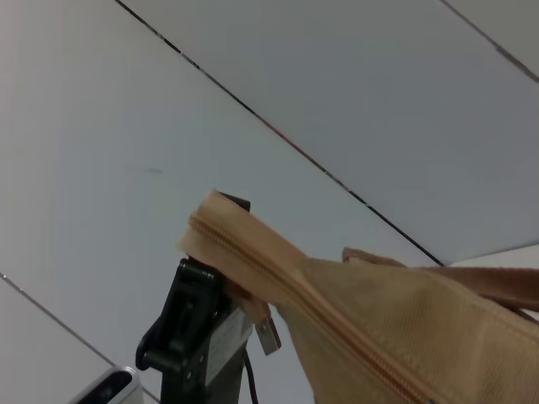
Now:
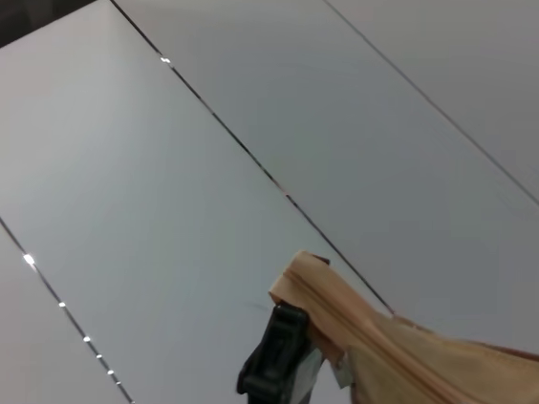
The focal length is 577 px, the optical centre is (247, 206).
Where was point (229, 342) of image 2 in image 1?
[128, 217]
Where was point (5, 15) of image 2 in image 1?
out of view
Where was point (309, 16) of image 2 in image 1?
out of view
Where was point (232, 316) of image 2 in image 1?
[126, 189]
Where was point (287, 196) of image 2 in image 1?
[163, 40]
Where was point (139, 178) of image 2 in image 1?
out of view
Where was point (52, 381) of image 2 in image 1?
out of view
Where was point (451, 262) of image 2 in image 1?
[350, 85]
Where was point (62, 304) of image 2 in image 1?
out of view
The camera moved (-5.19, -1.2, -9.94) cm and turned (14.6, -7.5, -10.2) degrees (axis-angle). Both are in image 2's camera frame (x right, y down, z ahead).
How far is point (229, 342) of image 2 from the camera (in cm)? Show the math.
Same point in image 1: (128, 217)
Lens distortion: small
With the camera's turn undone = (128, 217) rotated by (-14.6, 7.5, 10.2) degrees = (189, 351)
Parallax in x = 189 - 229 = -40 px
Pixels from centre = 189 - 247 = -58 px
Depth = (focal length · move right - pixels from centre · move ahead) / parallax = (577 · (-5.19) - (-58) · (-9.94)) / (-40) = (-2994.63 - 576.52) / (-40) = -3571.15 / (-40) = 89.3 cm
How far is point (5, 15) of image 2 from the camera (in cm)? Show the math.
Same point in image 1: out of view, so can't triangulate
Depth ≈ 303.6 cm
